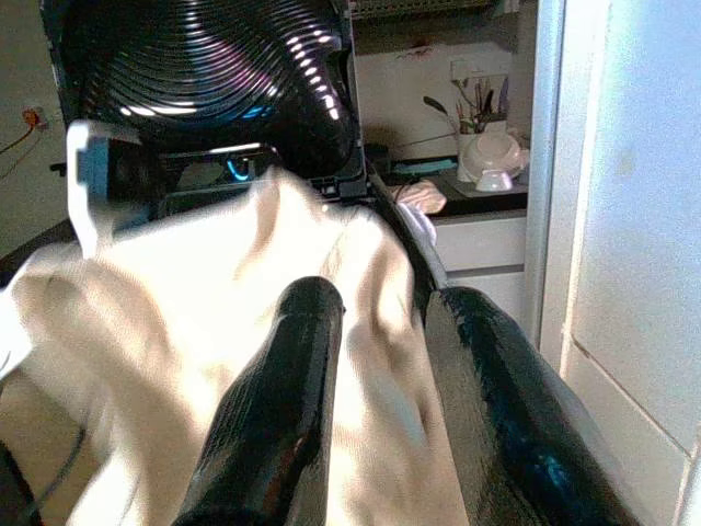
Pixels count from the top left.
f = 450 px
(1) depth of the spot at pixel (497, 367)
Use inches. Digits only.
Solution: 2.7
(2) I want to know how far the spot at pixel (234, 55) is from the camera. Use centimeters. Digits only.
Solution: 68.6
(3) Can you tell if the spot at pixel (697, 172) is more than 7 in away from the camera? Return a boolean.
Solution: True
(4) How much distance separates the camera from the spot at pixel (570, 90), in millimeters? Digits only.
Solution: 298
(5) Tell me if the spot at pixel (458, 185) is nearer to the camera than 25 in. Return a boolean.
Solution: False
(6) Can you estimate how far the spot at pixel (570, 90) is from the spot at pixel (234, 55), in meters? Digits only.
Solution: 0.543
